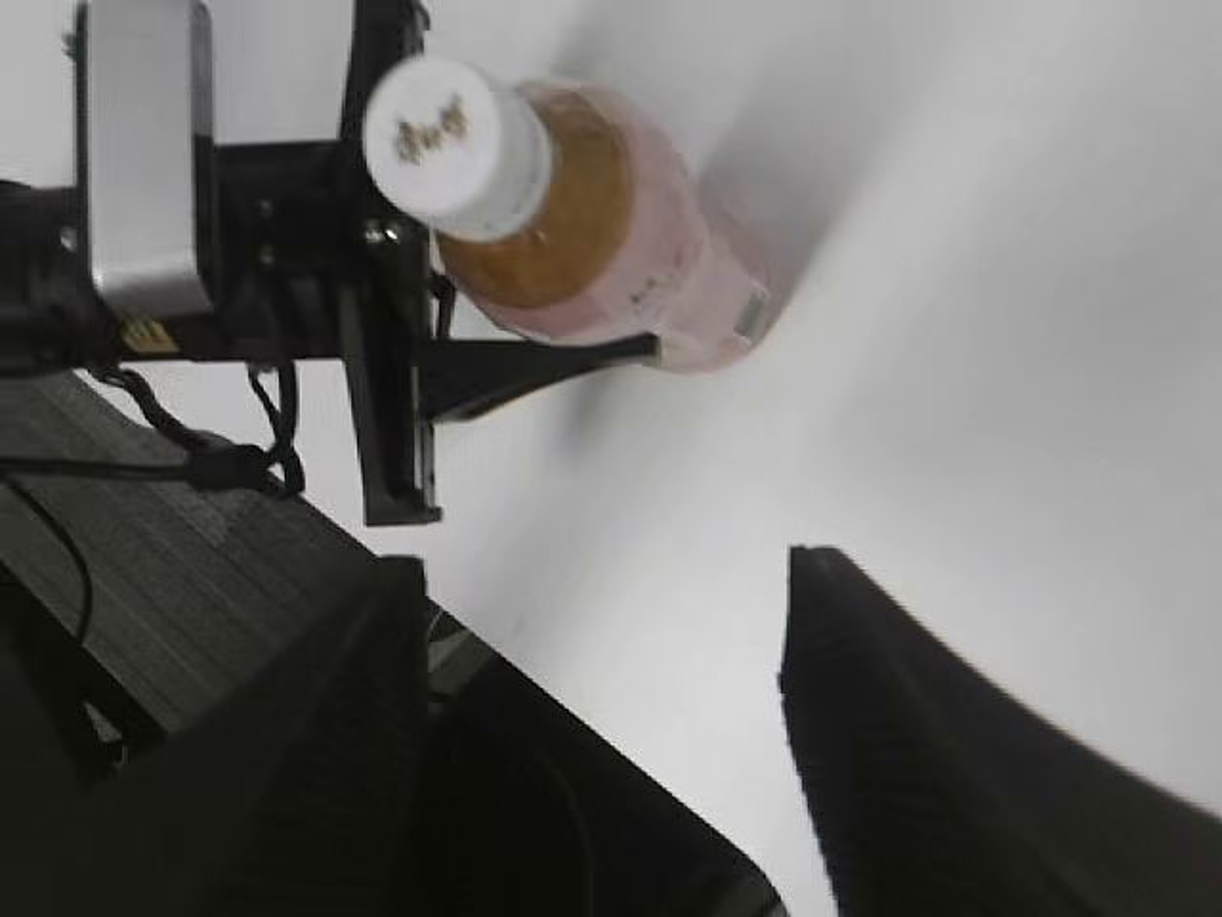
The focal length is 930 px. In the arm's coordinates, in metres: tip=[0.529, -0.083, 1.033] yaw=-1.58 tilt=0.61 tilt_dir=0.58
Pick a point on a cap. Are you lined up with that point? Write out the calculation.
Cap: at (455, 144)
Where the gripper would land if it went straight down: (830, 531)
Offset right in the picture ≈ -0.044 m
Offset up in the picture ≈ 0.082 m
Picture right, in the arm's axes = (cos(yaw), sin(yaw)) = (cos(-1.58), sin(-1.58)) = (-0.009, -1.000)
Picture up, in the arm's axes = (-sin(yaw), cos(yaw)) = (1.000, -0.009)
Move = offset right · picture right + offset up · picture up = -0.044 · (-0.009, -1.000) + 0.082 · (1.000, -0.009) = (0.082, 0.043) m
Goal = tip + move = (0.529, -0.083) + (0.082, 0.043) = (0.611, -0.040) m
Distance to move = √(0.082² + 0.043²) = 0.093 m
Lined up (within 0.02 m)? 0.093 ≥ 0.02, so no
